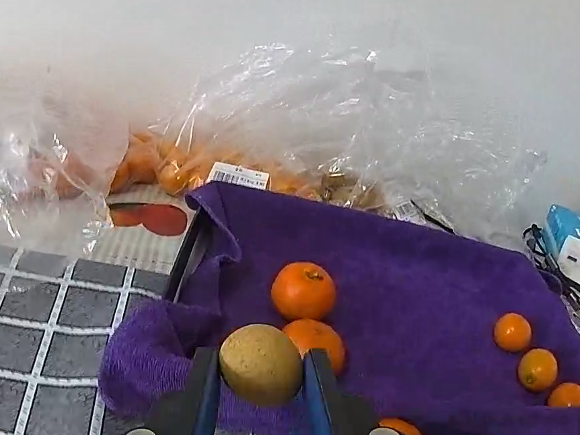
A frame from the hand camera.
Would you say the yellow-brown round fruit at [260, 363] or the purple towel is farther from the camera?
purple towel
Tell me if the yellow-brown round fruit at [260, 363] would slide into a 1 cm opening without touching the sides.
no
